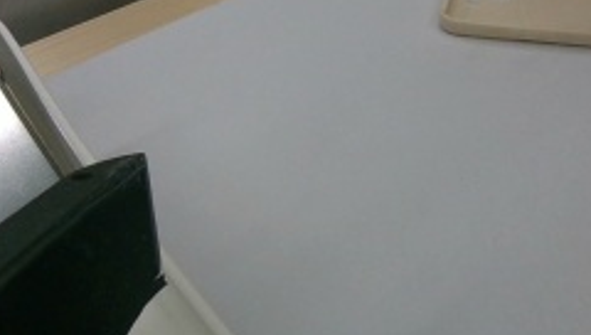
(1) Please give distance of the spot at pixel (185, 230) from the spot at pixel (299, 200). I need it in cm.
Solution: 5.6 cm
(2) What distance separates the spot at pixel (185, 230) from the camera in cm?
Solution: 27.0 cm
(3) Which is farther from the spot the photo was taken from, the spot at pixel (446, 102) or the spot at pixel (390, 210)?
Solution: The spot at pixel (446, 102)
